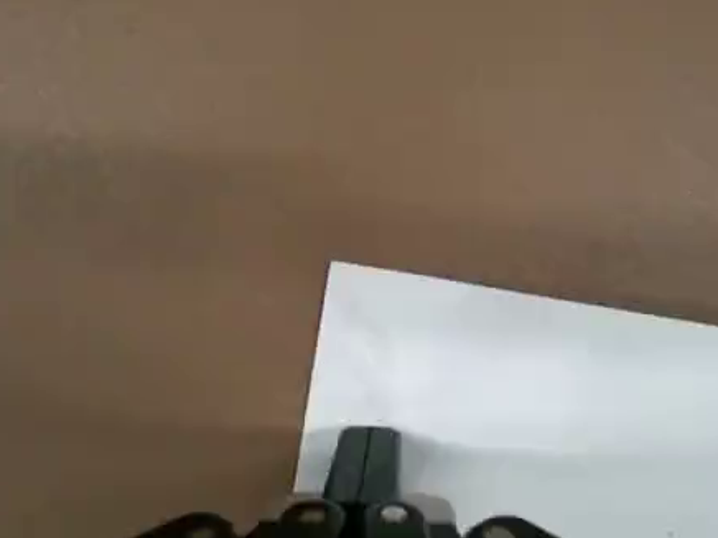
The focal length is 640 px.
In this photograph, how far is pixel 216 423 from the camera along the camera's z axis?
0.159 m

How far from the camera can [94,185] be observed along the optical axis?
0.153 m

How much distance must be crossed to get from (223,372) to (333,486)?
0.047m

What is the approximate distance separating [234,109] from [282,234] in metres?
0.031

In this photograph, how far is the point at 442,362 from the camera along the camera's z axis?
0.156 metres

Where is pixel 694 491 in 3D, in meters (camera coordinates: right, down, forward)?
(0.086, 0.057, 0.158)

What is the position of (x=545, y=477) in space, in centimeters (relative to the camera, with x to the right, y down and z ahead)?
(4.7, 5.3, 15.9)

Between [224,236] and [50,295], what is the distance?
0.143 ft

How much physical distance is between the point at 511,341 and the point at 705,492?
0.065m

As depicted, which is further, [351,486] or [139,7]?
[139,7]

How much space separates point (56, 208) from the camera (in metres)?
0.154

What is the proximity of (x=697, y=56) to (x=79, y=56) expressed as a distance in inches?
5.74

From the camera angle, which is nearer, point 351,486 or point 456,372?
point 351,486

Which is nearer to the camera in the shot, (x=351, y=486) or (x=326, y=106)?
(x=351, y=486)

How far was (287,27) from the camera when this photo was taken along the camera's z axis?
0.487ft

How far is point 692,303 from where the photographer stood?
15.4 cm

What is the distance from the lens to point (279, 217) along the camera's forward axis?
0.153m

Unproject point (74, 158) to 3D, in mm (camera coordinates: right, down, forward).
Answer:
(-66, -26, 153)

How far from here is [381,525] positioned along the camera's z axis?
107mm

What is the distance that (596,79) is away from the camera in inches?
5.84

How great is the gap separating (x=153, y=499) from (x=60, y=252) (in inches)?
2.52
